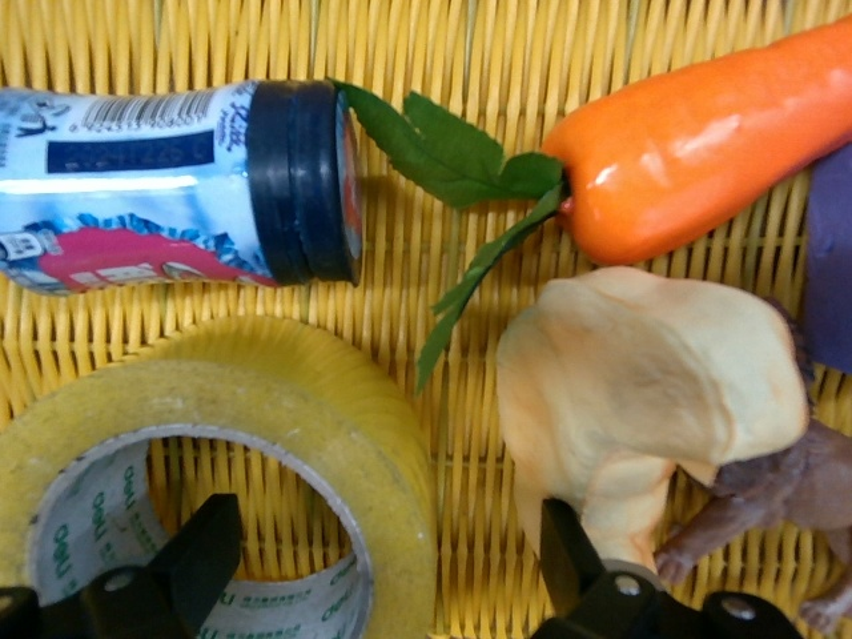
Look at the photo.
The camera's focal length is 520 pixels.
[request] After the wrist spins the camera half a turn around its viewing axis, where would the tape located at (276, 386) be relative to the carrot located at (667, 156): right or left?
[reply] right
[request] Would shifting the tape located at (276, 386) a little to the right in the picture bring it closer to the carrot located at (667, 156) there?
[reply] yes
